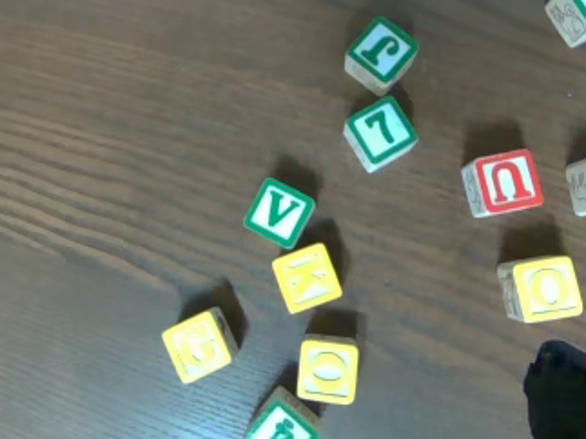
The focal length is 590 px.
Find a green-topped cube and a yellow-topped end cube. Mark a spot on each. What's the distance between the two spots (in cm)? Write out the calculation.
Green-topped cube: at (378, 129), depth ≈ 32.3 cm
Yellow-topped end cube: at (196, 340), depth ≈ 31.8 cm
Gap in the image plane ≈ 15.1 cm
Depth gap = 32.3 − 31.8 = 0.5 cm
Straight-line distance = √(gap in the image plane² + depth gap²) = √(15.1² + 0.5²) = 15.1 cm
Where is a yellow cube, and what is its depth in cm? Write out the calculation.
Pixel: (305, 273)
Edge pixels: (297, 250), (316, 305)
Apparent size = √((316 − 297)² + (305 − 250)²) = 58 px
True size ≈ 3.1 cm
Distance from the camera = focal length × true size / apparent size = 590 × 3.1 / 58 = 31.5 cm
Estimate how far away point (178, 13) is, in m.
0.38
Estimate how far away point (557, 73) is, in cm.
34.4
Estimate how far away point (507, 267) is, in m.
0.32
